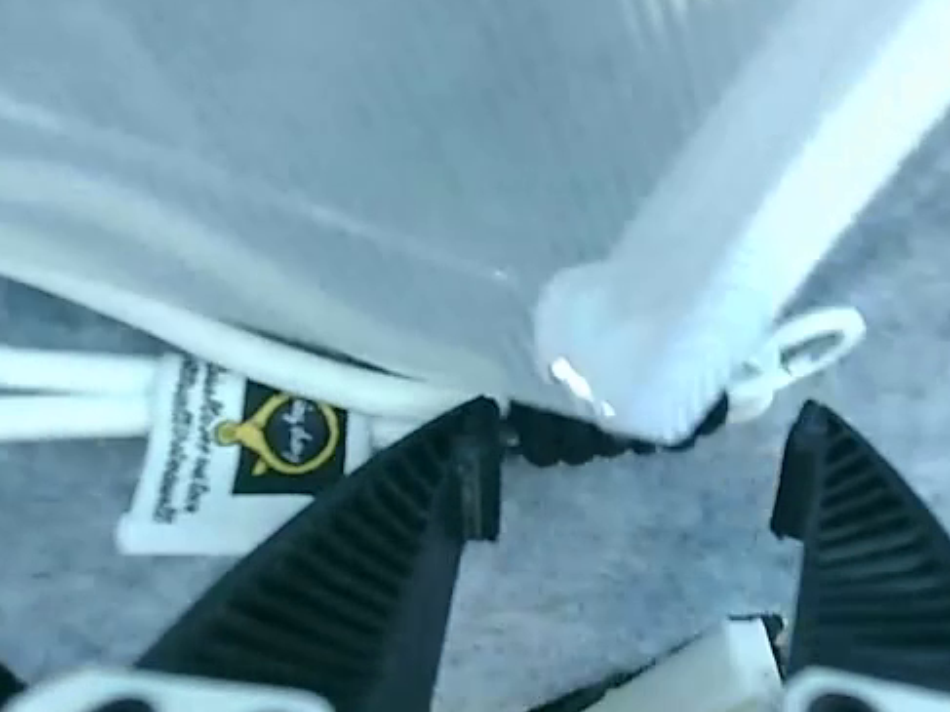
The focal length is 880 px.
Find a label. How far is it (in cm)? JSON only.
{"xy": [240, 453], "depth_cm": 13.4}
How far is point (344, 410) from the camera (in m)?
0.136
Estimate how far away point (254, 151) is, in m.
0.109
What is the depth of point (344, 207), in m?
0.115
